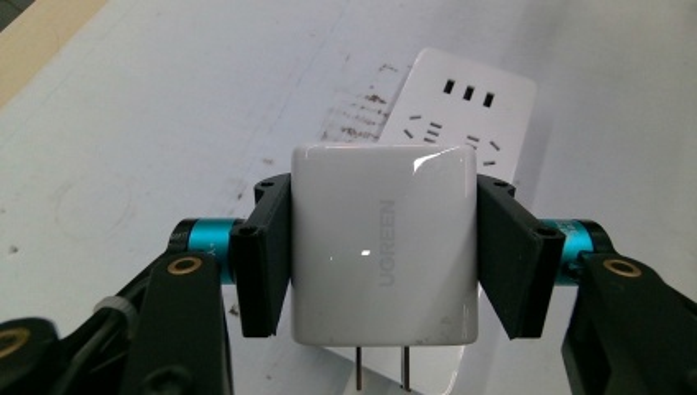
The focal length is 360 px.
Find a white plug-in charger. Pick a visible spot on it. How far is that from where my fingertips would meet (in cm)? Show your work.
Where the fingertips would meet: at (379, 221), depth: about 11.4 cm
White plug-in charger: at (385, 196), depth: about 9.0 cm
Ahead = object depth - fingertip depth = 9.0 - 11.4 = -2.4 cm
Right of the fingertips: about 0.0 cm
Down from the fingertips: about -0.8 cm
Distance = sqrt(ahead^2 + right^2 + down^2) = sqrt((-2.4)^2 + 0.0^2 + (-0.8)^2) = 2.5 cm
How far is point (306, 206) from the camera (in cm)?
9.2
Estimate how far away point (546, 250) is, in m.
0.069
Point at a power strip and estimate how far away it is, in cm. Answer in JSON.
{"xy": [462, 104], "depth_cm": 24.0}
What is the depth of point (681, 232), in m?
0.234
